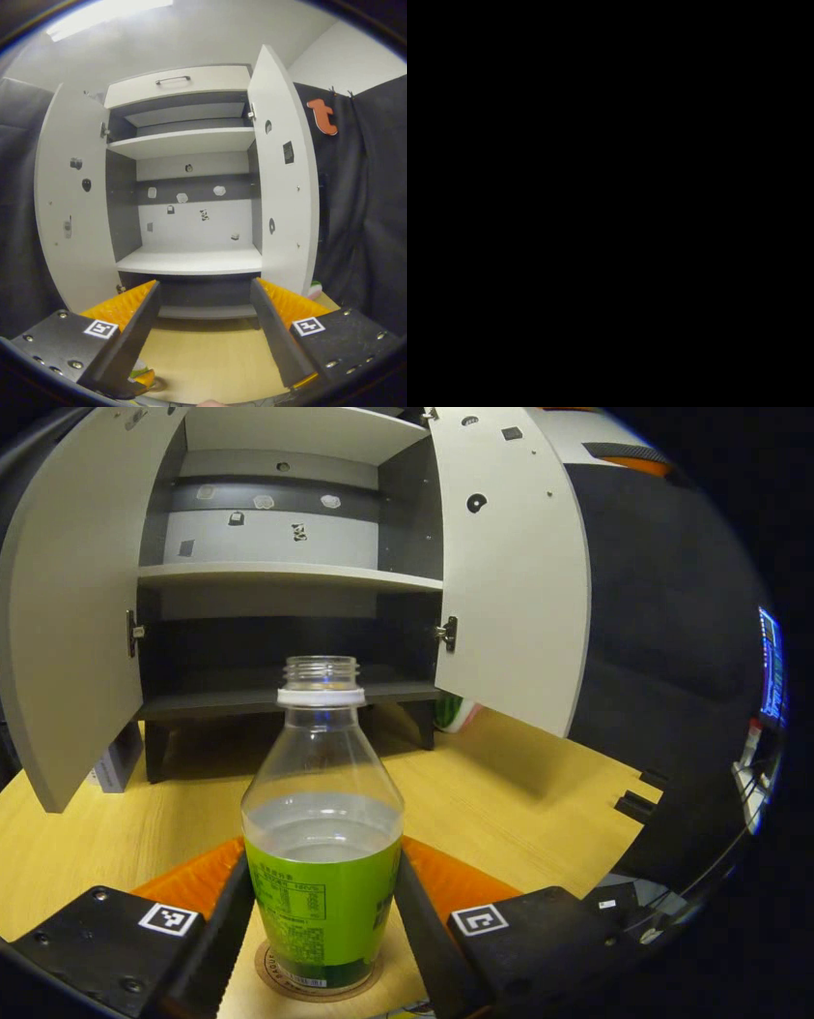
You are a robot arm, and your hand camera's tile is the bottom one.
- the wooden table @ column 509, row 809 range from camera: 454 mm
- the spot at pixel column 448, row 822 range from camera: 411 mm
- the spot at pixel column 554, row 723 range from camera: 342 mm
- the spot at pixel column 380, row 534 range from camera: 630 mm
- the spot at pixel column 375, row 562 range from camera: 664 mm
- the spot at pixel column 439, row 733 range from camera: 688 mm
